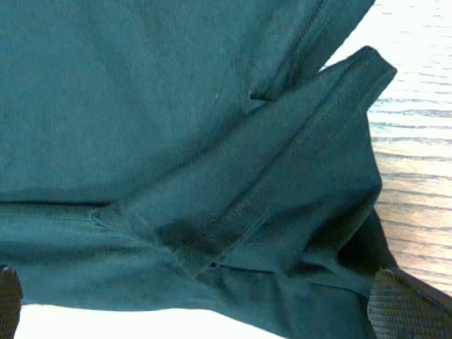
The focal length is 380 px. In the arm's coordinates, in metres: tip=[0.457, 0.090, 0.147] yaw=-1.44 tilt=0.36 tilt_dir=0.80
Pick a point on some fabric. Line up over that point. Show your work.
Fabric: pixel (96, 133)
Spot straight below the gripper: (248, 173)
Error right in the image ≈ -0.101 m
Error up in the image ≈ 0.021 m
Image right, in the arm's axes = (cos(yaw), sin(yaw)) = (cos(-1.44), sin(-1.44)) = (0.130, -0.991)
Image up, in the arm's axes = (-sin(yaw), cos(yaw)) = (0.991, 0.130)
Move = error right × image right + error up × image up = -0.101 × (0.130, -0.991) + 0.021 × (0.991, 0.130) = (0.008, 0.103) m
New position = tip + move = (0.457, 0.090) + (0.008, 0.103) = (0.465, 0.193) m
Distance to move = √(0.008² + 0.103²) = 0.103 m
Lined up already (within 0.02 m)? 0.103 ≥ 0.02, so no
